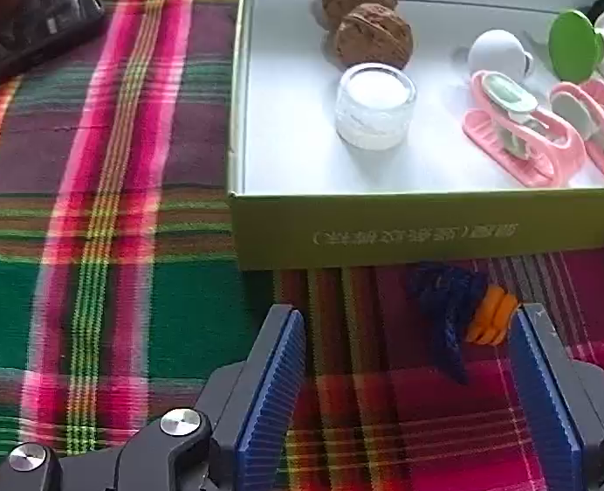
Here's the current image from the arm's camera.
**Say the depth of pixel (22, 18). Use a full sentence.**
Looking through the camera, pixel (22, 18) is about 21.1 centimeters away.

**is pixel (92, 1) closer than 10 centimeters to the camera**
No.

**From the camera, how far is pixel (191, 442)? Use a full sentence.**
The z-distance from the camera to pixel (191, 442) is 8.1 centimeters.

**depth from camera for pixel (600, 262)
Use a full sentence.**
The estimated depth of pixel (600, 262) from the camera is 16.5 centimeters.

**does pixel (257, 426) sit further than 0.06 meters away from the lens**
Yes.

